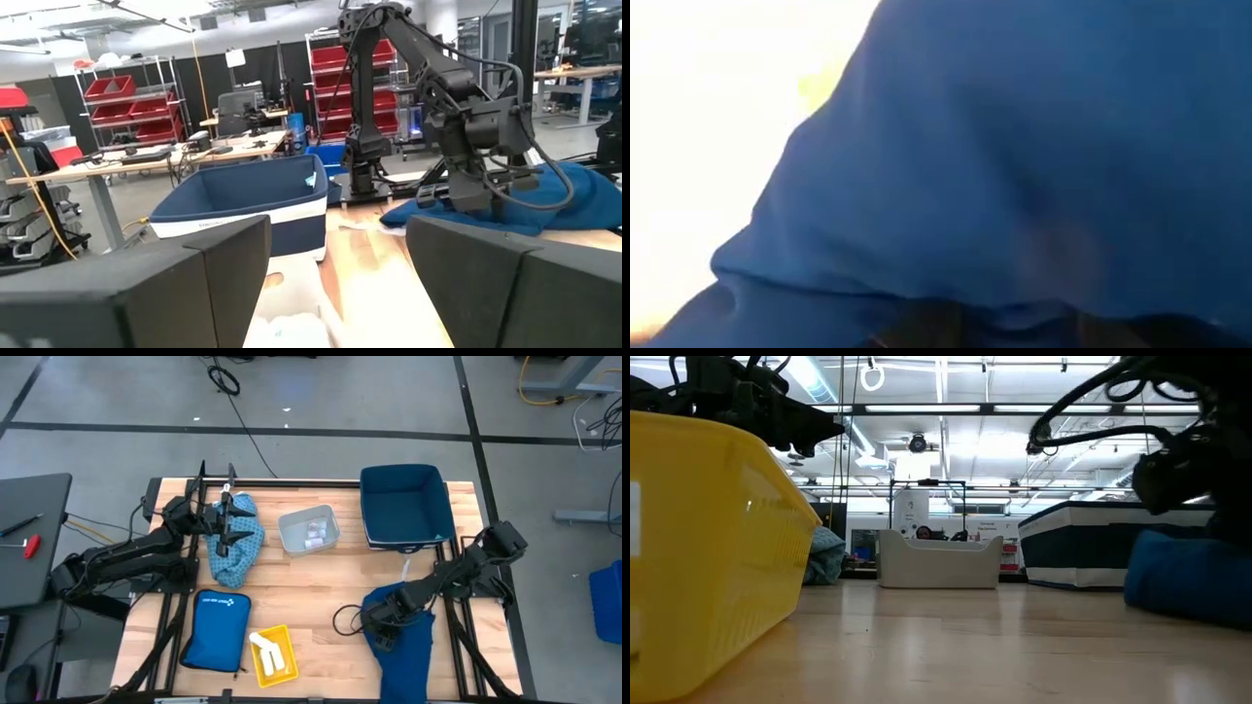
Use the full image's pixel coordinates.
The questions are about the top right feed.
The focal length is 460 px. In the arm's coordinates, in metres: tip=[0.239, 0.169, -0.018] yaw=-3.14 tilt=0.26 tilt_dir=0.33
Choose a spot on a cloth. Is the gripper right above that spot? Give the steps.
Cloth: at (1134, 174)
Going straight down, the gripper lands at: (1032, 297)
Error right in the picture: about 0.018 m
Error up in the picture: about 0.039 m
Picture right, in the arm's axes = (cos(yaw), sin(yaw)) = (cos(-3.14), sin(-3.14)) = (-1.000, -0.002)
Picture up, in the arm's axes = (-sin(yaw), cos(yaw)) = (0.002, -1.000)
Move = error right * picture right + error up * picture up = 0.018 * (-1.000, -0.002) + 0.039 * (0.002, -1.000) = (-0.018, -0.039) m
New position = tip + move = (0.239, 0.169) + (-0.018, -0.039) = (0.221, 0.130) m
Distance to move = sqrt((-0.018)^2 + (-0.039)^2) = 0.043 m
Lined up (within 0.02 m)? 0.043 >= 0.02, so no
